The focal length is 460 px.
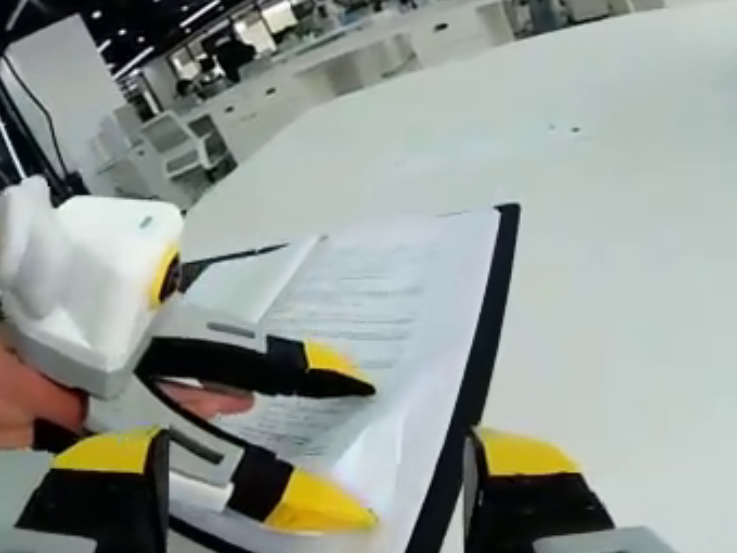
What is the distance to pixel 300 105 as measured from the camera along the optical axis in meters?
2.60

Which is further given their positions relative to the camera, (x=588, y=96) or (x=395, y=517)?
(x=588, y=96)

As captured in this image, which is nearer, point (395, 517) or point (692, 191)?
point (395, 517)

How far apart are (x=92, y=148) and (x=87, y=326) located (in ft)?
14.87

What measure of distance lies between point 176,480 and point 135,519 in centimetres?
10.3

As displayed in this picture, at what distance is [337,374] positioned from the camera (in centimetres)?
25.3

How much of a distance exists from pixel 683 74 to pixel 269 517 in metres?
0.62

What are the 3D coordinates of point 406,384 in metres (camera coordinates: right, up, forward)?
(0.023, -0.062, 0.258)

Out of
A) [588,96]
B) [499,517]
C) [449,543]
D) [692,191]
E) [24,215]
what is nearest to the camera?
[499,517]

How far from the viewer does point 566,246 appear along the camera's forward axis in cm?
30.8

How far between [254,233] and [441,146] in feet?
0.87

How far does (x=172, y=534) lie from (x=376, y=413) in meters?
0.15

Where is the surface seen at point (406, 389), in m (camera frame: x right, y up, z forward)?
(0.022, -0.064, 0.256)

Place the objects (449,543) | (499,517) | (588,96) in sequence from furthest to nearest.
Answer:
(588,96)
(449,543)
(499,517)

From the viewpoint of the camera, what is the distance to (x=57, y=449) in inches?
7.14

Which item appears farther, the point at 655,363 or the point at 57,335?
the point at 655,363

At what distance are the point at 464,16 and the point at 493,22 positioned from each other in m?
0.36

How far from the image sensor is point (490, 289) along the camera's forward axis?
0.31 meters

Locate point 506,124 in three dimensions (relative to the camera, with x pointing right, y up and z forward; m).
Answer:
(0.176, 0.184, 0.533)

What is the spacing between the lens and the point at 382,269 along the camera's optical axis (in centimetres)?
37.1

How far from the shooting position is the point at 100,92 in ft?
12.63

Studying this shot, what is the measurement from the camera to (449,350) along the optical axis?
0.27 m

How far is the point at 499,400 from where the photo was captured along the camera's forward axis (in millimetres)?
233
